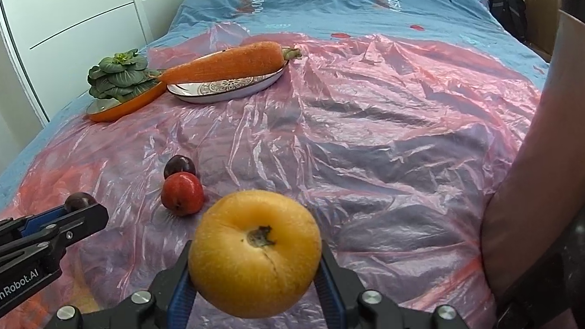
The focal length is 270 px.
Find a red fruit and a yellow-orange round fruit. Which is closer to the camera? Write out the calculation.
Red fruit: pixel (182, 197), depth ≈ 18.8 cm
Yellow-orange round fruit: pixel (255, 254), depth ≈ 8.6 cm
Comparison: 8.6 < 18.8
Closer to the camera: yellow-orange round fruit
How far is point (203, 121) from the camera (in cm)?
29.2
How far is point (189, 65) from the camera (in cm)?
35.6
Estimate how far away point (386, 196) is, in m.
0.164
